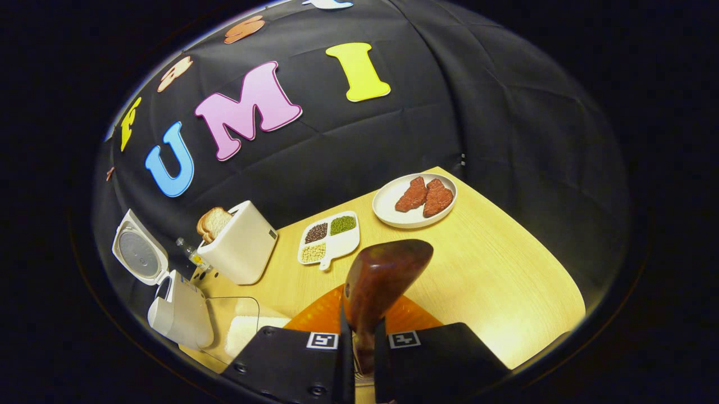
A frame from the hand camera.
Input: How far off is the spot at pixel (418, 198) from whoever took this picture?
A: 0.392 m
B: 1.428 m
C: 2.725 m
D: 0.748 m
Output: A
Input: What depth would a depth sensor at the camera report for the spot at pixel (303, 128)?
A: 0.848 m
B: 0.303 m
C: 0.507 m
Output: C
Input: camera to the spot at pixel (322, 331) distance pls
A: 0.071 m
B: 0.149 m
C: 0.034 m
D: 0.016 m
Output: A
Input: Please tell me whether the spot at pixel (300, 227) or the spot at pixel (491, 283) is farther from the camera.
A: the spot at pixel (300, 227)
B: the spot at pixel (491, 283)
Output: A
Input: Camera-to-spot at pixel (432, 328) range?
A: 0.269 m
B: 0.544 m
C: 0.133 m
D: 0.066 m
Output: D
